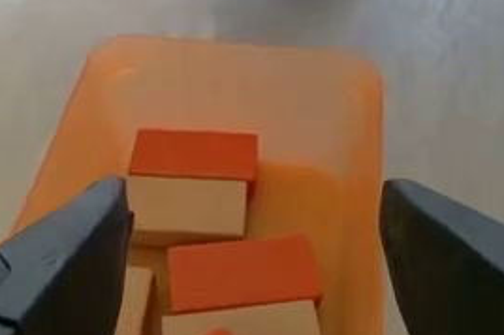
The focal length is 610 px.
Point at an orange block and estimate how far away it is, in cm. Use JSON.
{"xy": [228, 275], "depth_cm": 24.6}
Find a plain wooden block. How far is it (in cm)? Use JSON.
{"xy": [187, 209], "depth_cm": 27.0}
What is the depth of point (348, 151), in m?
0.28
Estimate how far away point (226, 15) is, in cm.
38.6
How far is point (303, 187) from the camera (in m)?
0.29
